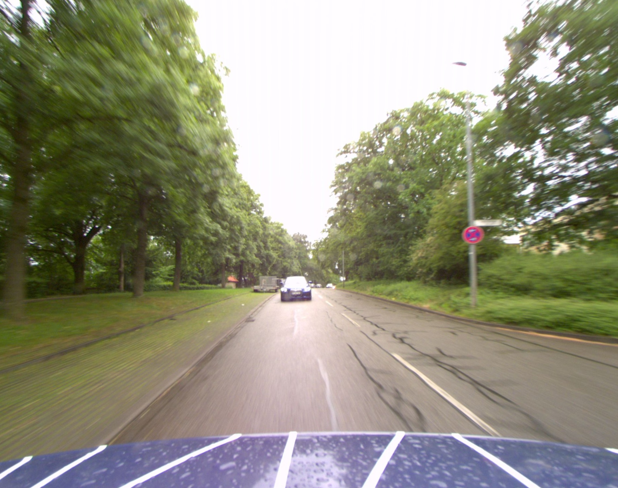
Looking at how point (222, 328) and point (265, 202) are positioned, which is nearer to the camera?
point (222, 328)

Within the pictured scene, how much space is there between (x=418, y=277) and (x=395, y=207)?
25.5 feet

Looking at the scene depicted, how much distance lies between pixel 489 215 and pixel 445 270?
4.91 m

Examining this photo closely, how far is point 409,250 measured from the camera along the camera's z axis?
24.2 meters

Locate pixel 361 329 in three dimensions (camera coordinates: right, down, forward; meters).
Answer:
(1.48, 2.43, 8.89)

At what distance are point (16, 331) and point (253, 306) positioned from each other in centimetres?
1041

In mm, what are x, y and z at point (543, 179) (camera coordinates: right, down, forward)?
(9132, -2472, 13173)

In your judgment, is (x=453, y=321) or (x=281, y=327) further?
(x=453, y=321)

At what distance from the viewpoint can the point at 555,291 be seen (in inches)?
375

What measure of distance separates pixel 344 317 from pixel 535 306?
18.6ft

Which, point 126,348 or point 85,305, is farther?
point 85,305

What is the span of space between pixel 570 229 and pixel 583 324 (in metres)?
10.8

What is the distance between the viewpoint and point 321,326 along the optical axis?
960 centimetres

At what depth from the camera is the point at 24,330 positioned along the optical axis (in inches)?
262

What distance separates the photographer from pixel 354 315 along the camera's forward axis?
1185 cm

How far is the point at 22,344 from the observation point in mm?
5866

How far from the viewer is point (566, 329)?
7.87 metres

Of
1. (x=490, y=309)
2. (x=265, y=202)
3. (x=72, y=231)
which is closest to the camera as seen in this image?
(x=490, y=309)

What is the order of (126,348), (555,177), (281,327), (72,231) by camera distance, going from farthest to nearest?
(72,231) → (555,177) → (281,327) → (126,348)

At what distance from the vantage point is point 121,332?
26.3 ft

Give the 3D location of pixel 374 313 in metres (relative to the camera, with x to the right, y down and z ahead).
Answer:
(2.65, 2.82, 12.76)

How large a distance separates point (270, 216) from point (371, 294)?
27838 mm

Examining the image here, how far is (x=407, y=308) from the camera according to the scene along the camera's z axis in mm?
14948
